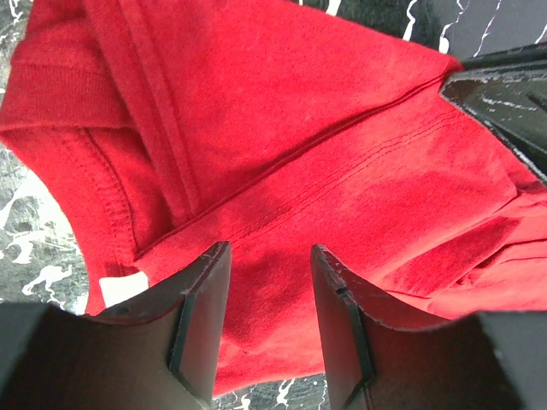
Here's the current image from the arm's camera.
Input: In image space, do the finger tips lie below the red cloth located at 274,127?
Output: Yes.
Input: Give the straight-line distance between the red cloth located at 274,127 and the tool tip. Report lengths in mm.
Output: 55 millimetres.
